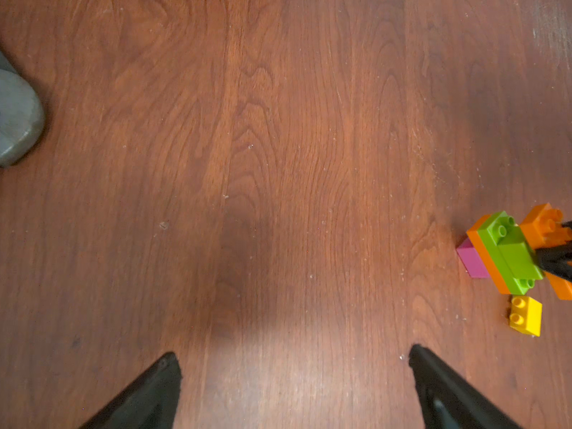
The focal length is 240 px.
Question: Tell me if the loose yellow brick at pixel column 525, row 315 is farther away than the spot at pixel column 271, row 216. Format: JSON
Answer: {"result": true}

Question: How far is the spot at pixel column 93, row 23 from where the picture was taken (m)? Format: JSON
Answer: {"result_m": 0.186}

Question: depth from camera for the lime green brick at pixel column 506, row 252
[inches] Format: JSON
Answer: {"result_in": 8.0}

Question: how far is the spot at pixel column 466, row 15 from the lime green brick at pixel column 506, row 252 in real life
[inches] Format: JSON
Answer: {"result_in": 12.1}

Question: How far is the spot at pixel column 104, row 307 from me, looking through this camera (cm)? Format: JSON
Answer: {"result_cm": 15.5}

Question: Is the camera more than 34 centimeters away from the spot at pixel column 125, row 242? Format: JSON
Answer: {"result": false}

